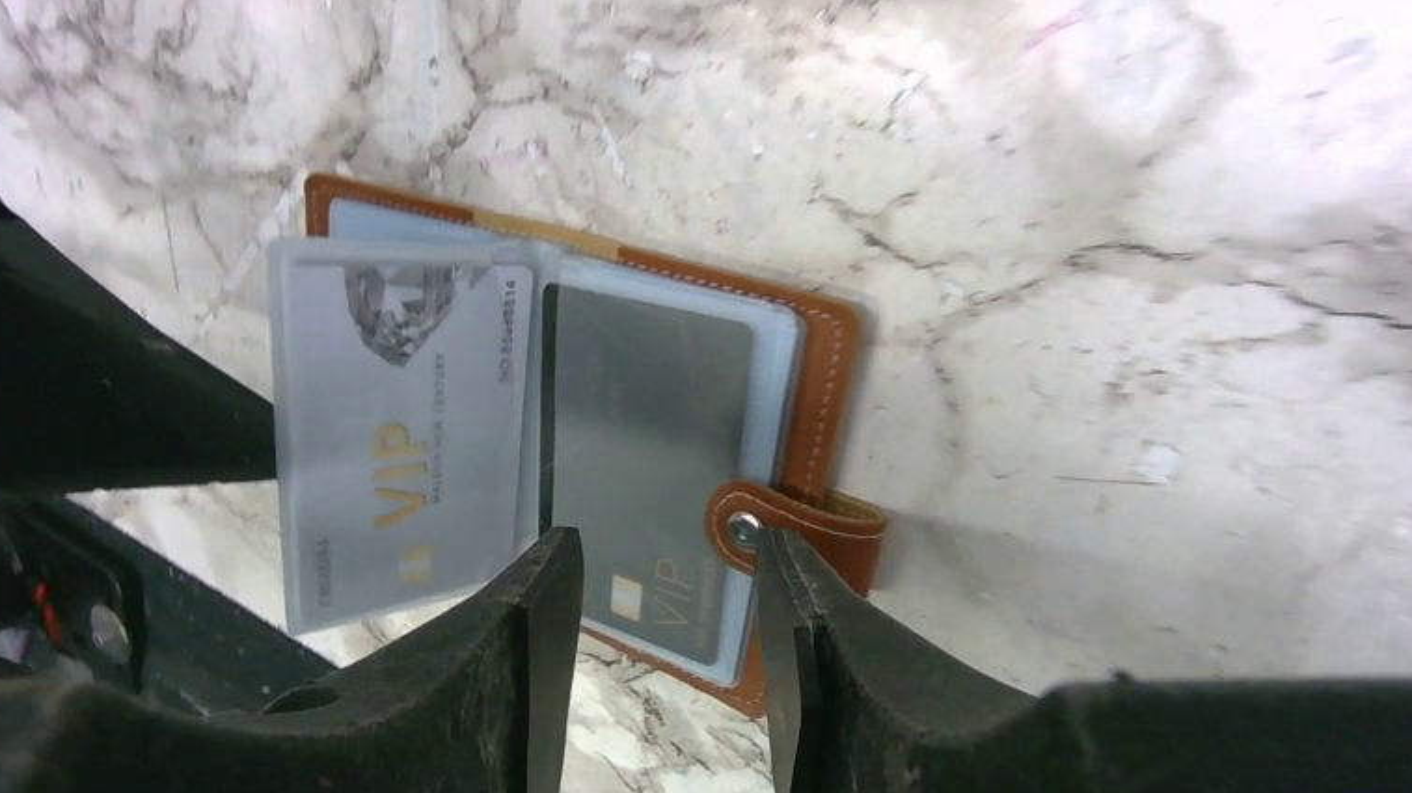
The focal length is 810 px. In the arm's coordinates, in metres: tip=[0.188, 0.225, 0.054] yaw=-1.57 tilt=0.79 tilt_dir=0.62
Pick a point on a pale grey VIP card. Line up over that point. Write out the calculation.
Pale grey VIP card: at (397, 442)
Spot straight below the gripper: (747, 498)
Error right in the image ≈ -0.074 m
Error up in the image ≈ 0.010 m
Image right, in the arm's axes = (cos(yaw), sin(yaw)) = (cos(-1.57), sin(-1.57)) = (0.001, -1.000)
Image up, in the arm's axes = (-sin(yaw), cos(yaw)) = (1.000, 0.001)
Move = error right × image right + error up × image up = -0.074 × (0.001, -1.000) + 0.010 × (1.000, 0.001) = (0.010, 0.074) m
Target = tip + move = (0.188, 0.225) + (0.010, 0.074) = (0.198, 0.299) m
Length of the move = √(0.010² + 0.074²) = 0.075 m
Lined up to begin with (within 0.02 m)? 0.075 ≥ 0.02, so no
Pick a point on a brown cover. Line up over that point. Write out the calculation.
Brown cover: at (829, 376)
Spot straight below the gripper: (747, 498)
Error right in the image ≈ 0.016 m
Error up in the image ≈ 0.027 m
Image right, in the arm's axes = (cos(yaw), sin(yaw)) = (cos(-1.57), sin(-1.57)) = (0.001, -1.000)
Image up, in the arm's axes = (-sin(yaw), cos(yaw)) = (1.000, 0.001)
Move = error right × image right + error up × image up = 0.016 × (0.001, -1.000) + 0.027 × (1.000, 0.001) = (0.027, -0.016) m
Target = tip + move = (0.188, 0.225) + (0.027, -0.016) = (0.215, 0.209) m
Length of the move = √(0.027² + (-0.016)²) = 0.031 m
Lined up to begin with (within 0.02 m)? 0.031 ≥ 0.02, so no
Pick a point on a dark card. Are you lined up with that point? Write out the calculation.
Dark card: at (649, 460)
Spot straight below the gripper: (747, 498)
Error right in the image ≈ -0.027 m
Error up in the image ≈ 0.004 m
Image right, in the arm's axes = (cos(yaw), sin(yaw)) = (cos(-1.57), sin(-1.57)) = (0.001, -1.000)
Image up, in the arm's axes = (-sin(yaw), cos(yaw)) = (1.000, 0.001)
Move = error right × image right + error up × image up = -0.027 × (0.001, -1.000) + 0.004 × (1.000, 0.001) = (0.004, 0.027) m
Target = tip + move = (0.188, 0.225) + (0.004, 0.027) = (0.192, 0.252) m
Length of the move = √(0.004² + 0.027²) = 0.027 m
Lined up (within 0.02 m)? 0.027 ≥ 0.02, so no
